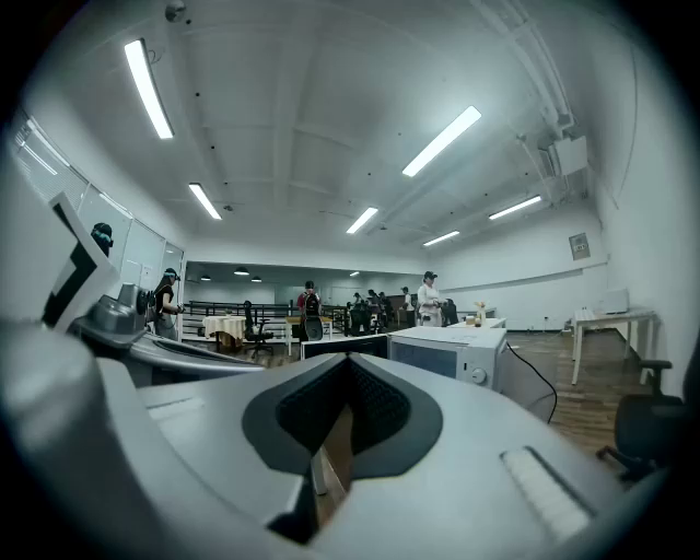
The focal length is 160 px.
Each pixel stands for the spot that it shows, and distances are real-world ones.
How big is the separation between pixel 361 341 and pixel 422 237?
5847 mm

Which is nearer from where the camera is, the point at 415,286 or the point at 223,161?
the point at 223,161

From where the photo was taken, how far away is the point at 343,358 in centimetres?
9.9

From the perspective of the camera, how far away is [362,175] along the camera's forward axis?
3.227 meters

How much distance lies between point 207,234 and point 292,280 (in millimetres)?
2953

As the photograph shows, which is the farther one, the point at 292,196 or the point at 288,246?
the point at 288,246

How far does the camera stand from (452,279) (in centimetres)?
516.9

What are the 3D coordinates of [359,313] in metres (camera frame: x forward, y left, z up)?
(4.052, -0.193, -0.982)

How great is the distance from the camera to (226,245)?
389.7 cm

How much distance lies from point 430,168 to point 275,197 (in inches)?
140.08

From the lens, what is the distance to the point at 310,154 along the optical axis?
2.705 m

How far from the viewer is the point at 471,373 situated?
1.212 ft

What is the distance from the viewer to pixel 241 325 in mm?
3113

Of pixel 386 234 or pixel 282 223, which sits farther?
pixel 386 234

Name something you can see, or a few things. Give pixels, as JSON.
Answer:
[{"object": "microwave", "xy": [454, 354]}]

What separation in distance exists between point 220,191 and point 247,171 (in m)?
1.203

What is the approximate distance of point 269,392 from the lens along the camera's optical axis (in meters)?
0.059

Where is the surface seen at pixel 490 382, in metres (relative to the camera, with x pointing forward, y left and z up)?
(0.324, -0.379, -0.296)
